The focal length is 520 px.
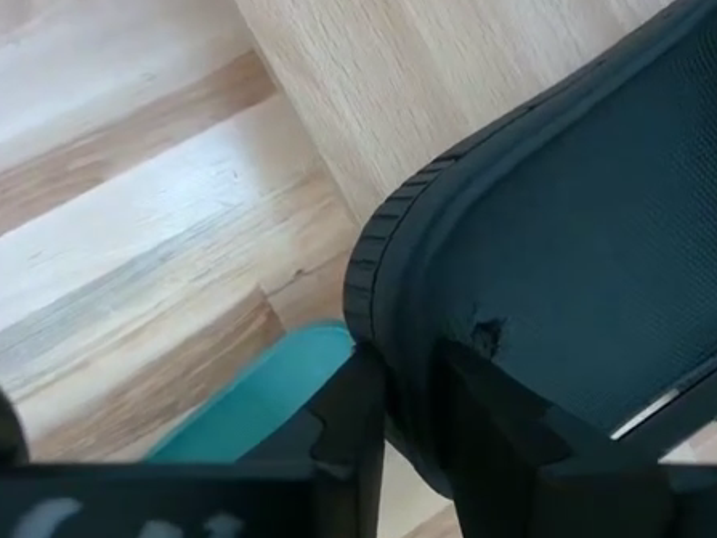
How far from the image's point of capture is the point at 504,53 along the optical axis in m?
0.166

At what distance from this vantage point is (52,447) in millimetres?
282

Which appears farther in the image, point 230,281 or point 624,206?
point 230,281

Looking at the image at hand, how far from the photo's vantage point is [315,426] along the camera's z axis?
0.068m

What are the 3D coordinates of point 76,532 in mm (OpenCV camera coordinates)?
(-19, 18, 35)

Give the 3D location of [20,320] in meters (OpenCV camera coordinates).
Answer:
(-0.183, 0.028, 0.281)

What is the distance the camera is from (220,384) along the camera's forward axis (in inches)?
11.72

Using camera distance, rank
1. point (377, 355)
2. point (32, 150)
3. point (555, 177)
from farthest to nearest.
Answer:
1. point (32, 150)
2. point (555, 177)
3. point (377, 355)

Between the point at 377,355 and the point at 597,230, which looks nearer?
the point at 377,355

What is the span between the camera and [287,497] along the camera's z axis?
34 millimetres

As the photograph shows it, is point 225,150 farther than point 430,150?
Yes

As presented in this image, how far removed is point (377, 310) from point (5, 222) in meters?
0.269

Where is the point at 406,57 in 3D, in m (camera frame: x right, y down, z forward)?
(0.015, -0.066, 0.161)

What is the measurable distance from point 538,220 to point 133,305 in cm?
23.0

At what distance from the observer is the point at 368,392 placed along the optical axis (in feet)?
0.257

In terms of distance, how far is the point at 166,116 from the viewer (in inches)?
11.66

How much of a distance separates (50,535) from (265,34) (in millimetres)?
149

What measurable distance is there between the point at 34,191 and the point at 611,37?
287 millimetres

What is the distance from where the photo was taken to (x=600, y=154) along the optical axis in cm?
15.4

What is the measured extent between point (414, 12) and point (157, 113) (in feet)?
0.613

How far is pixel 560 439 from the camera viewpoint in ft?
0.207

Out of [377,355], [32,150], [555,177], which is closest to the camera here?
[377,355]
